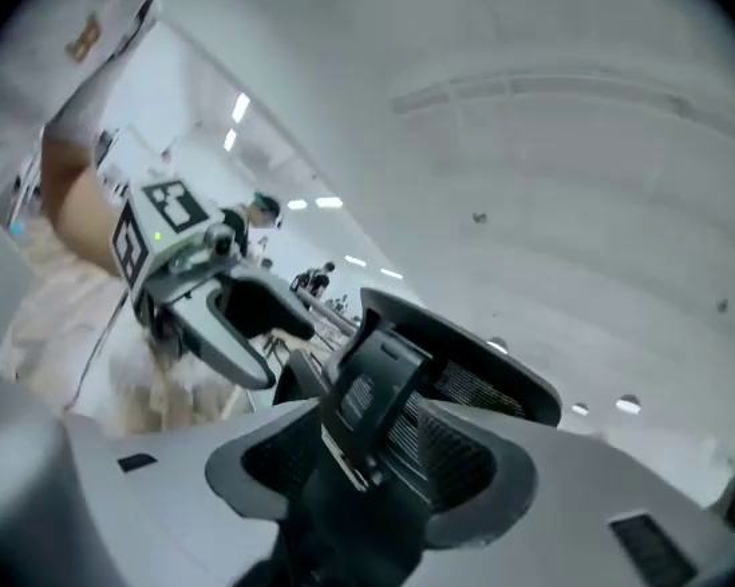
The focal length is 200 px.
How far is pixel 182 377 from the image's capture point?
60.66 inches

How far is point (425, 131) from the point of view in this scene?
3037 millimetres

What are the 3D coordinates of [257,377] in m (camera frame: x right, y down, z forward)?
(-0.077, 0.059, 0.126)

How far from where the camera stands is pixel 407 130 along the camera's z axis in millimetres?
3145

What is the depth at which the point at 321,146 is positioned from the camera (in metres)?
2.70

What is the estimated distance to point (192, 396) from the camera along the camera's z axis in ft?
4.71

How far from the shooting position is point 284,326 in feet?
0.71

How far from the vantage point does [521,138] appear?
2.13m

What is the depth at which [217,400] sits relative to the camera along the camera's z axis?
163.6 centimetres

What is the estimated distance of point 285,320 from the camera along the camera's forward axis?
0.698 ft

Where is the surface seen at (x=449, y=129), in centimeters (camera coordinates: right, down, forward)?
(136.9, -277.1, 273.4)
